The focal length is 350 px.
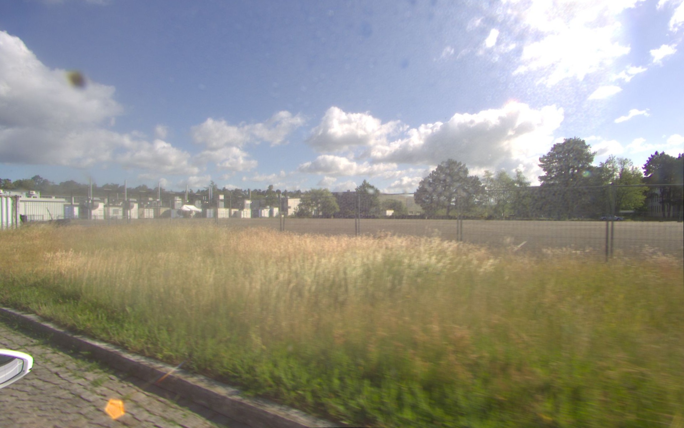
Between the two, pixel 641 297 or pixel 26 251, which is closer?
pixel 641 297

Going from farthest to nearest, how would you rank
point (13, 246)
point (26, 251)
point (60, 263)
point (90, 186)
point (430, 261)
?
point (90, 186)
point (13, 246)
point (26, 251)
point (60, 263)
point (430, 261)

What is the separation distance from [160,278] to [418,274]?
4283mm

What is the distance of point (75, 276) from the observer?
20.8ft

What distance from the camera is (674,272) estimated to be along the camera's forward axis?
5.07 meters

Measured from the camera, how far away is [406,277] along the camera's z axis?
5.24 metres

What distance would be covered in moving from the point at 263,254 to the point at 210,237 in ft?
11.1

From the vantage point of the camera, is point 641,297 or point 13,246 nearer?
point 641,297

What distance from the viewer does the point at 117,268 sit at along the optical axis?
22.8ft

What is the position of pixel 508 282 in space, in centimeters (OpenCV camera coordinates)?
(258, 92, 541)

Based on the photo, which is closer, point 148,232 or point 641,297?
point 641,297

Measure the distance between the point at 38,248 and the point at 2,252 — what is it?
749mm

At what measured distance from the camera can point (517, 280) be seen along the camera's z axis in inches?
213

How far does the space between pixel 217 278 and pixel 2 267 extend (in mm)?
5684

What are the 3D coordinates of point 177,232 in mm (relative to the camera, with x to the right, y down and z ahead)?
(-5164, 348, 10936)

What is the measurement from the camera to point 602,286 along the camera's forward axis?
17.3ft

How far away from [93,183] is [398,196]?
87.2 metres

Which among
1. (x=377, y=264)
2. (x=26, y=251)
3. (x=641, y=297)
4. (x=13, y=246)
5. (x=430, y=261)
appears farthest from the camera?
(x=13, y=246)

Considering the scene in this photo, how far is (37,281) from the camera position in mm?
6473

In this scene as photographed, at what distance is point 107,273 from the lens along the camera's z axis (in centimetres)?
651

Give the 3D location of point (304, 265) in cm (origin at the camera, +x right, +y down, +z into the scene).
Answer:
(-73, 83, 667)

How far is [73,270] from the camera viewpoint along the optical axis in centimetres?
683

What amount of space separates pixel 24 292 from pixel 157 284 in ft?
8.35
